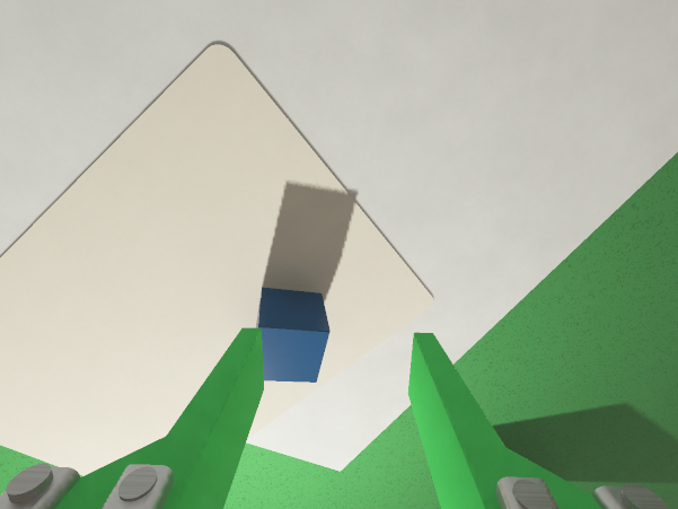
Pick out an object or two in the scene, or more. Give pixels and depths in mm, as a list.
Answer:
- block [292, 334]: 222 mm

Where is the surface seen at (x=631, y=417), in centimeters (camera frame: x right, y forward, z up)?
(153.9, 171.4, -85.5)

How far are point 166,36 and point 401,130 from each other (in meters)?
0.154

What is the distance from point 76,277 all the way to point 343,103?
8.95 inches

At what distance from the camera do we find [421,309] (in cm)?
29.8

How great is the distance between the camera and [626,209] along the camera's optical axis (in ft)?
3.600

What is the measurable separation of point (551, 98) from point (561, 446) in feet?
7.013

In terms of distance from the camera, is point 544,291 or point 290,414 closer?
point 290,414

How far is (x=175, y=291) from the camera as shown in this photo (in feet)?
0.811

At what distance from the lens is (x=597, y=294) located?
1.257 metres

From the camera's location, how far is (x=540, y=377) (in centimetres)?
143.2

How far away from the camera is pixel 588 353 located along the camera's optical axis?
4.640 ft

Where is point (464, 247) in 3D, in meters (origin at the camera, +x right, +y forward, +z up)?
(0.108, 0.277, 0.006)

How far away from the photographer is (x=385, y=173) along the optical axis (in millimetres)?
235

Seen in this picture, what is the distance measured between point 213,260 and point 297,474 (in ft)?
5.111

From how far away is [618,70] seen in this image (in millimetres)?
231

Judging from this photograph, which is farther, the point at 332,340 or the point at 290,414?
the point at 290,414
